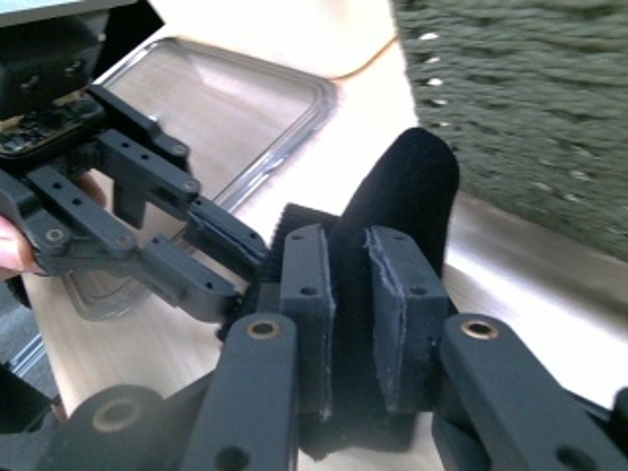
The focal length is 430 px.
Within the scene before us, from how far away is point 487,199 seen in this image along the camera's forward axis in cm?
17.9

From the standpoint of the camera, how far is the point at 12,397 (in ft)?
1.395

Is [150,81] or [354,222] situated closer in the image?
[354,222]

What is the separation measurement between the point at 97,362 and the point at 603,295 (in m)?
0.226

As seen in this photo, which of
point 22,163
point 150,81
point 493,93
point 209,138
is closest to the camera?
point 493,93

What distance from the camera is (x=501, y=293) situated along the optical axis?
0.158 metres

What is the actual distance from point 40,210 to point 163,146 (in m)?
0.061

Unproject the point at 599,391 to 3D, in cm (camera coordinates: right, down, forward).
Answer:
(8.7, 4.7, 13.0)

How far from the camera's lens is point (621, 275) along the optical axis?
14.6cm

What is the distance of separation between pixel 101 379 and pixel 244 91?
0.216 meters

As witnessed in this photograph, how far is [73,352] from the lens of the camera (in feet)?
0.745

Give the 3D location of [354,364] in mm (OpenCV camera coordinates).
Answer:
(9, 29, 96)

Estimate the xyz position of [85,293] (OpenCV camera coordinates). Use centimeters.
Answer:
(-13.2, 3.3, 24.3)

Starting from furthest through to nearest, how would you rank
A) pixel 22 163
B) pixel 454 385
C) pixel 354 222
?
pixel 22 163 > pixel 354 222 > pixel 454 385

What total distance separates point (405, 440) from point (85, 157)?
6.55 inches

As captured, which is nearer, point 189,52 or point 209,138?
point 209,138

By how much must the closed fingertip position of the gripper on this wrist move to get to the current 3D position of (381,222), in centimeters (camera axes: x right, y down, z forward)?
(1.1, -1.0, 0.3)

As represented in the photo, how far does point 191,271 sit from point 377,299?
8.9 centimetres

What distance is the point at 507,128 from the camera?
0.145m

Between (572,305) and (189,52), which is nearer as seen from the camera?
(572,305)

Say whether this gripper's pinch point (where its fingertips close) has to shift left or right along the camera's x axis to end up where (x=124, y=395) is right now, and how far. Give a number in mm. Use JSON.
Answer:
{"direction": "left", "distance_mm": 33}

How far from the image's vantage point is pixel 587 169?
132 millimetres

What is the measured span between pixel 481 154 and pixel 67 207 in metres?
0.156

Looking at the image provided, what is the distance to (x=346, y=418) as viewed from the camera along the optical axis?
9.6cm

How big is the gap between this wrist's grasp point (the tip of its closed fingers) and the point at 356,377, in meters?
0.031

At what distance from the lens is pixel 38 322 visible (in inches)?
9.97

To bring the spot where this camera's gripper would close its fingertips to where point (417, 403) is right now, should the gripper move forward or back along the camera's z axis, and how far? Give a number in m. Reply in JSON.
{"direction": "back", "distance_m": 0.034}
